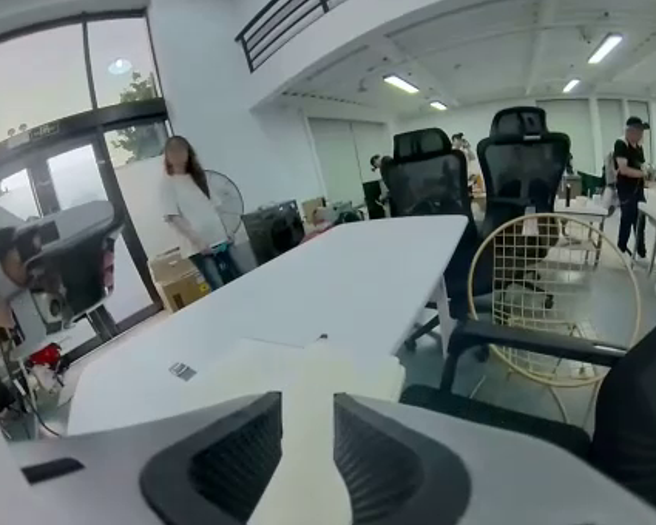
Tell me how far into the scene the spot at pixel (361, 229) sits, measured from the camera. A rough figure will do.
That's 0.98 metres.
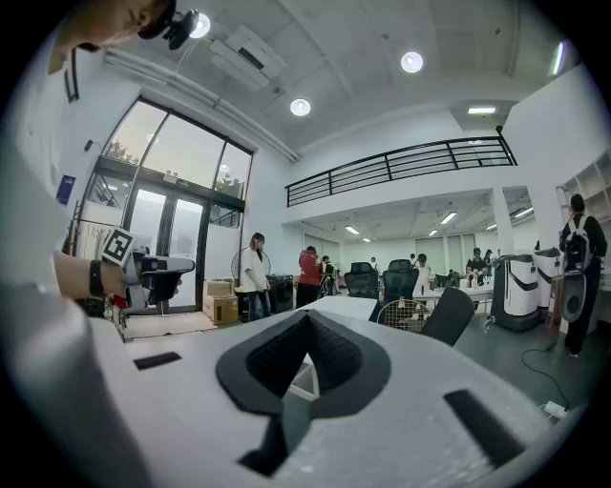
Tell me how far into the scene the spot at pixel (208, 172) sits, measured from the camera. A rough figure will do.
That's 3.04 metres.
